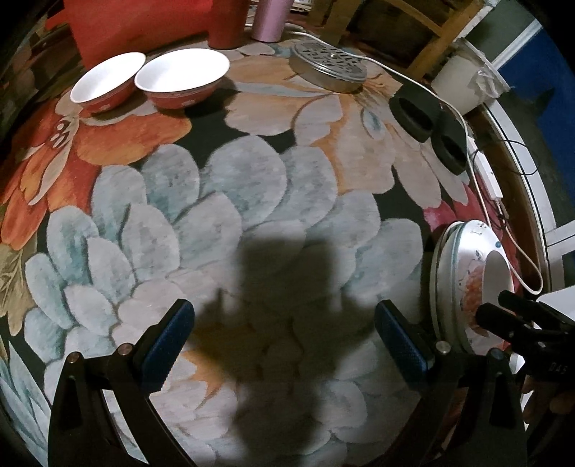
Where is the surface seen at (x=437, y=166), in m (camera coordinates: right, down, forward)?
(0.270, -0.131, 0.314)

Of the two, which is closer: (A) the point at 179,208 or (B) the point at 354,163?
(A) the point at 179,208

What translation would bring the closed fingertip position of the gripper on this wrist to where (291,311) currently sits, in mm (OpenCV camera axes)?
(4, 26, 49)

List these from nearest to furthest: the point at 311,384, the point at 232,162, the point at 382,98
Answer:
the point at 311,384
the point at 232,162
the point at 382,98

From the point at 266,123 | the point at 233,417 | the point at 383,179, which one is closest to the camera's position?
the point at 233,417

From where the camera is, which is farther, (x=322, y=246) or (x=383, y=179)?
(x=383, y=179)

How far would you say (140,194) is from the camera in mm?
170

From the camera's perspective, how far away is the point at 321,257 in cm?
20.1

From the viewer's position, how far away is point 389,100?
33.2cm

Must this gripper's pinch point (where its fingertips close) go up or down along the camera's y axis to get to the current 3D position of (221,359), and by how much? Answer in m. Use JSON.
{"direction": "down", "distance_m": 0.061}

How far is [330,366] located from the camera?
17.2cm

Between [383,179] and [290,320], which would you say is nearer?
[290,320]

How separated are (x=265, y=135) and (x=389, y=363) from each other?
278 millimetres

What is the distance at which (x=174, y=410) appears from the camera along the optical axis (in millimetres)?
125

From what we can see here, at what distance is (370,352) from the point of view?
0.608 feet

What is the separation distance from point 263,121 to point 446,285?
0.272m

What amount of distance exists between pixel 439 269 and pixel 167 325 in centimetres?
25.1

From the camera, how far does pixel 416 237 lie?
0.244 m

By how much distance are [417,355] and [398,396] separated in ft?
0.615

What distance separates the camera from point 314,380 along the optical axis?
16.5 centimetres

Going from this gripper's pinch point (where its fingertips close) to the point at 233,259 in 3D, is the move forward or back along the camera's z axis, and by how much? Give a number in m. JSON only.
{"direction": "forward", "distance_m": 0.048}

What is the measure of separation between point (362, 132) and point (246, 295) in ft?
0.849

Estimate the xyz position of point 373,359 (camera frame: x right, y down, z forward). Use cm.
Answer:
(8.5, 11.8, 18.4)

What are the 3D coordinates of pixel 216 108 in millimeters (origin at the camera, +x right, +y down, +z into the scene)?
(-82, -154, 219)

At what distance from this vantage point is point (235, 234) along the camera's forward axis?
0.186 metres

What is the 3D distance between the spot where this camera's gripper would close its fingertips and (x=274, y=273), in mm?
56

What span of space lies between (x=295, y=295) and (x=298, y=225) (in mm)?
64
